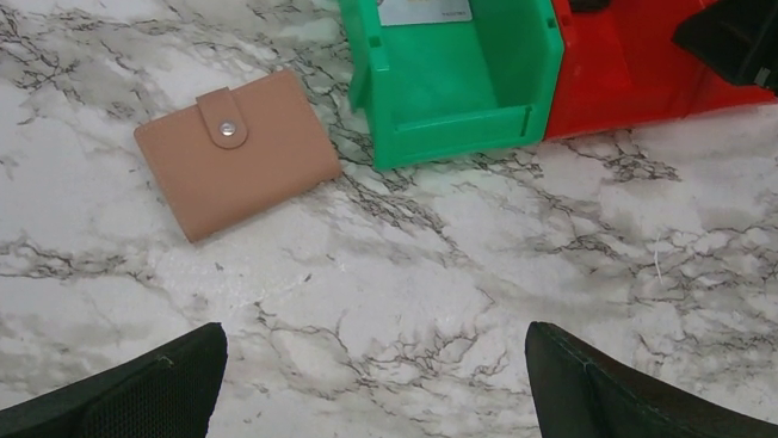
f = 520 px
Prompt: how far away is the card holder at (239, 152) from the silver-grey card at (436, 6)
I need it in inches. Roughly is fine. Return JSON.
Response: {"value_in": 7}

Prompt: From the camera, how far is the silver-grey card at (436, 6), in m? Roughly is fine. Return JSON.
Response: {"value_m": 0.38}

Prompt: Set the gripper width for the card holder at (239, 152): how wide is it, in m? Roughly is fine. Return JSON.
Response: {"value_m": 0.10}

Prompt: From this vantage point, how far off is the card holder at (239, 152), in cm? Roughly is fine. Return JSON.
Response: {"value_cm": 31}

